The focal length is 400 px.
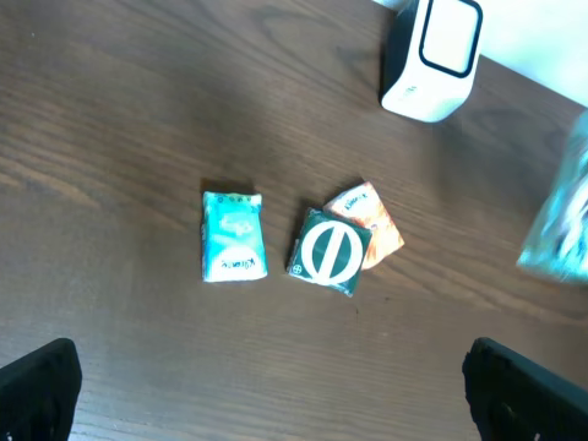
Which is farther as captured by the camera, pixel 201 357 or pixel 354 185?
pixel 354 185

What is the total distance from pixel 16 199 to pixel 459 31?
1.512ft

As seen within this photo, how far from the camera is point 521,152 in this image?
0.554 metres

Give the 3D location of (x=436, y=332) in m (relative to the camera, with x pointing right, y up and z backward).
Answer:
(0.151, -0.120, -0.433)

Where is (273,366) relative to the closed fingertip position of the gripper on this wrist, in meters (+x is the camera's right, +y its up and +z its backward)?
(-0.012, -0.096, -0.258)

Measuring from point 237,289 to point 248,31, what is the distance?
0.272 metres

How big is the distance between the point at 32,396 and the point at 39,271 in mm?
263

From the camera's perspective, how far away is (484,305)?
46.8 centimetres

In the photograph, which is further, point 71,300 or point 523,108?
point 523,108

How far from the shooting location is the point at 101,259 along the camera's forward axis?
31.4 cm

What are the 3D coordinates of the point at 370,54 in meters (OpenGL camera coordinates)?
(0.091, 0.199, -0.483)

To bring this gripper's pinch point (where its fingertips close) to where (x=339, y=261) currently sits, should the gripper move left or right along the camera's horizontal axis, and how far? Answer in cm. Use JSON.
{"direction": "right", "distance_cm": 4.7}

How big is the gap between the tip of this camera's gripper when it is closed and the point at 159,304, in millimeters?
256

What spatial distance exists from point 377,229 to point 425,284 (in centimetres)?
9.8

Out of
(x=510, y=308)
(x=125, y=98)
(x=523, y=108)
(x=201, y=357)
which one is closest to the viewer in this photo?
(x=201, y=357)

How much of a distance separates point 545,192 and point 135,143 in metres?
0.526

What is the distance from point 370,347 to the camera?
0.397 m

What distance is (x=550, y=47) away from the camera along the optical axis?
0.545 m

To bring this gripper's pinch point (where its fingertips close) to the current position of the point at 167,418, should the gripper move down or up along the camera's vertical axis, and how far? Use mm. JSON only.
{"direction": "down", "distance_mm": 124}

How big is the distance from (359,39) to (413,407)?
0.413 meters

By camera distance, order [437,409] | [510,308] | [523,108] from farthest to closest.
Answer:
[523,108], [510,308], [437,409]

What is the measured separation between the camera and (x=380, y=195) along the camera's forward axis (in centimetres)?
44.2

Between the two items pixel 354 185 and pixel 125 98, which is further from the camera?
pixel 354 185

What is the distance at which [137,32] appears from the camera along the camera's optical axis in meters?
0.370

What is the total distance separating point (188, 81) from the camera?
380mm

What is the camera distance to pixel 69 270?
11.94 inches

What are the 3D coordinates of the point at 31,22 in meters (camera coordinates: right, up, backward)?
(-0.231, 0.174, -0.333)
